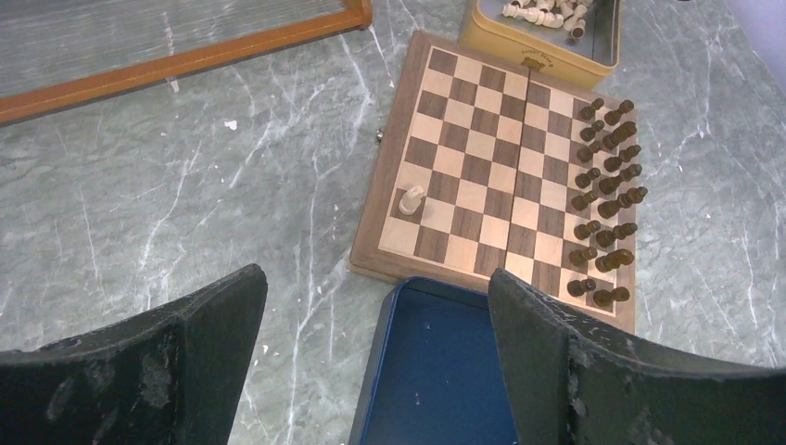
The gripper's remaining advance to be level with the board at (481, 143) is twenty-six centimetres.
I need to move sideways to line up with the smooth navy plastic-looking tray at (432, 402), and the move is four centimetres to the right.
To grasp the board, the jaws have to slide right.
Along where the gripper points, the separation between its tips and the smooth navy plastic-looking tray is two centimetres.
